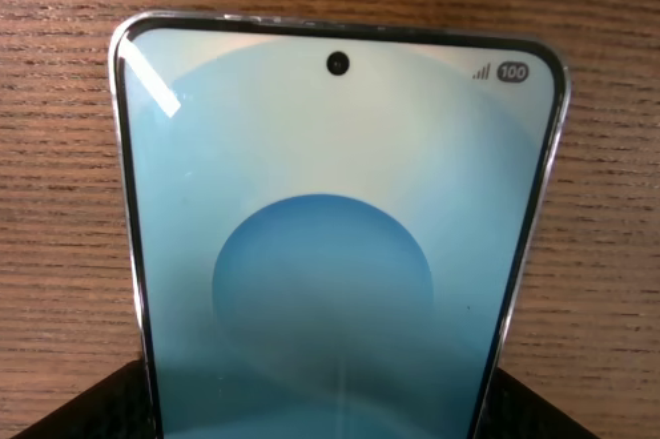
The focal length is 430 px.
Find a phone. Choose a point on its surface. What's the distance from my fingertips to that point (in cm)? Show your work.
Where the fingertips would meet: at (319, 388), depth ≈ 9.5 cm
Phone: at (337, 146), depth ≈ 7.0 cm
Forward = object depth - fingertip depth = 7.0 - 9.5 = -2.5 cm
Right of the fingertips ≈ 0.3 cm
Down from the fingertips ≈ -4.8 cm
Distance = √(forward² + right² + down²) = √((-2.5)² + 0.3² + (-4.8)²) = 5.4 cm
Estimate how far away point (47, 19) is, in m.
0.071
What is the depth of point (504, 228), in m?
0.075
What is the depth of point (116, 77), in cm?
6.7
